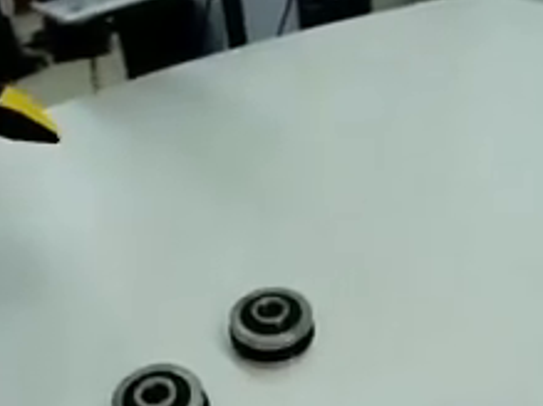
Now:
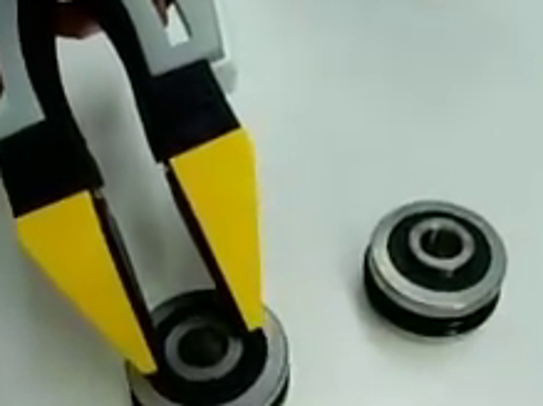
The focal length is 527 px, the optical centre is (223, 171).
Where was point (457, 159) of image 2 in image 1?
[278, 249]
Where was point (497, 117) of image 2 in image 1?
[300, 215]
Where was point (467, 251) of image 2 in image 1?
[286, 310]
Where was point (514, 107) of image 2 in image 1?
[312, 204]
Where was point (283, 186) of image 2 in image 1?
[171, 292]
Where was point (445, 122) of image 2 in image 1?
[266, 227]
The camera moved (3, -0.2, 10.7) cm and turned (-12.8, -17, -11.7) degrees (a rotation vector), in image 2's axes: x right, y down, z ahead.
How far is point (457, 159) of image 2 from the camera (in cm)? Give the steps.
Same point in image 1: (278, 249)
Lens distortion: too large to triangulate
Depth ≈ 19.2 cm
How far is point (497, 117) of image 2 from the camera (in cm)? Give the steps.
Same point in image 1: (300, 215)
Lens distortion: too large to triangulate
Depth ≈ 20.8 cm
